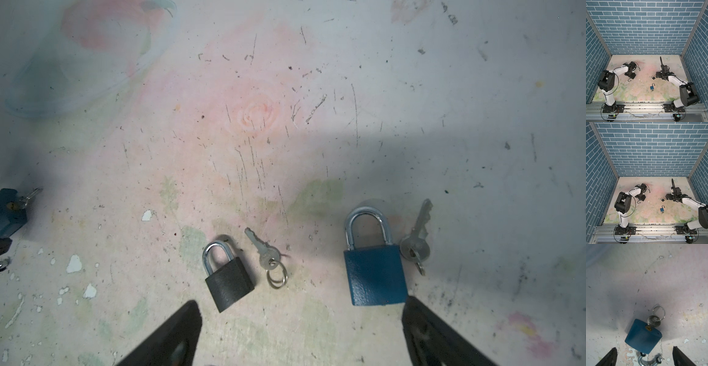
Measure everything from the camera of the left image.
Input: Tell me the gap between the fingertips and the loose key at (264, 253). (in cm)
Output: 7.9cm
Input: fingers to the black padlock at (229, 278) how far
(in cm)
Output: 9.0cm
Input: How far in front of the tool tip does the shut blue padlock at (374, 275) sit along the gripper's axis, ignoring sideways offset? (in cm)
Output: 3.9cm
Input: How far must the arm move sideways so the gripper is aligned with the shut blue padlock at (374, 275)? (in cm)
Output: 5.3cm to the right
